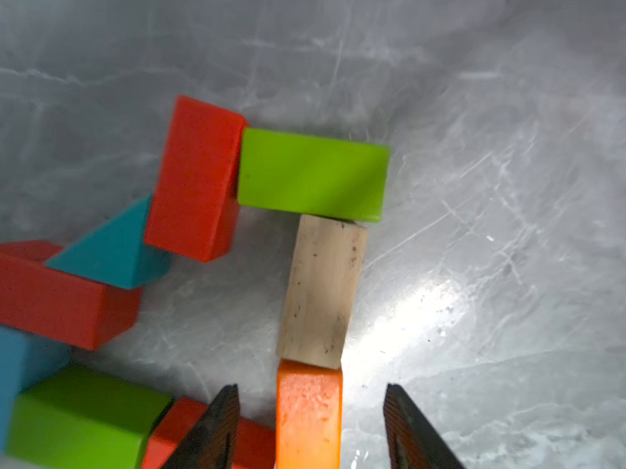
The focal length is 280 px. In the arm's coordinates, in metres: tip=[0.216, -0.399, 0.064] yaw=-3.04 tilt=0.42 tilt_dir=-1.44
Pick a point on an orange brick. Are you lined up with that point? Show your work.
Orange brick: at (308, 386)
Going straight down, the gripper lands at: (322, 362)
Gap right in the image ≈ -0.006 m
Gap up in the image ≈ -0.009 m
Image right, in the arm's axes = (cos(yaw), sin(yaw)) = (cos(-3.04), sin(-3.04)) = (-0.995, -0.101)
Image up, in the arm's axes = (-sin(yaw), cos(yaw)) = (0.101, -0.995)
Move = gap right · image right + gap up · image up = -0.006 · (-0.995, -0.101) + (-0.009) · (0.101, -0.995) = (0.005, 0.010) m
New position = tip + move = (0.216, -0.399) + (0.005, 0.010) = (0.221, -0.389) m
Length of the move = √(0.005² + 0.010²) = 0.011 m
Lined up (within 0.02 m)? 0.011 < 0.02, so yes
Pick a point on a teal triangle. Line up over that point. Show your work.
Teal triangle: at (112, 258)
Going straight down, the gripper lands at: (322, 362)
Gap right in the image ≈ -0.089 m
Gap up in the image ≈ 0.044 m
Image right, in the arm's axes = (cos(yaw), sin(yaw)) = (cos(-3.04), sin(-3.04)) = (-0.995, -0.101)
Image up, in the arm's axes = (-sin(yaw), cos(yaw)) = (0.101, -0.995)
Move = gap right · image right + gap up · image up = -0.089 · (-0.995, -0.101) + 0.044 · (0.101, -0.995) = (0.093, -0.035) m
New position = tip + move = (0.216, -0.399) + (0.093, -0.035) = (0.309, -0.434) m
Length of the move = √(0.093² + (-0.035)²) = 0.099 m
Lined up already (within 0.02 m)? 0.099 ≥ 0.02, so no
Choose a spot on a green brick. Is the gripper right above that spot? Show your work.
Green brick: at (300, 174)
Going straight down, the gripper lands at: (322, 362)
Gap right in the image ≈ -0.008 m
Gap up in the image ≈ 0.075 m
Image right, in the arm's axes = (cos(yaw), sin(yaw)) = (cos(-3.04), sin(-3.04)) = (-0.995, -0.101)
Image up, in the arm's axes = (-sin(yaw), cos(yaw)) = (0.101, -0.995)
Move = gap right · image right + gap up · image up = -0.008 · (-0.995, -0.101) + 0.075 · (0.101, -0.995) = (0.016, -0.074) m
New position = tip + move = (0.216, -0.399) + (0.016, -0.074) = (0.232, -0.473) m
Length of the move = √(0.016² + (-0.074)²) = 0.076 m
Lined up (within 0.02 m)? 0.076 ≥ 0.02, so no
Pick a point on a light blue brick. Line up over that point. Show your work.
Light blue brick: at (10, 359)
Going straight down, the gripper lands at: (322, 362)
Gap right in the image ≈ -0.139 m
Gap up in the image ≈ 0.002 m
Image right, in the arm's axes = (cos(yaw), sin(yaw)) = (cos(-3.04), sin(-3.04)) = (-0.995, -0.101)
Image up, in the arm's axes = (-sin(yaw), cos(yaw)) = (0.101, -0.995)
Move = gap right · image right + gap up · image up = -0.139 · (-0.995, -0.101) + 0.002 · (0.101, -0.995) = (0.139, 0.012) m
New position = tip + move = (0.216, -0.399) + (0.139, 0.012) = (0.355, -0.387) m
Length of the move = √(0.139² + 0.012²) = 0.140 m
Lined up already (within 0.02 m)? 0.140 ≥ 0.02, so no
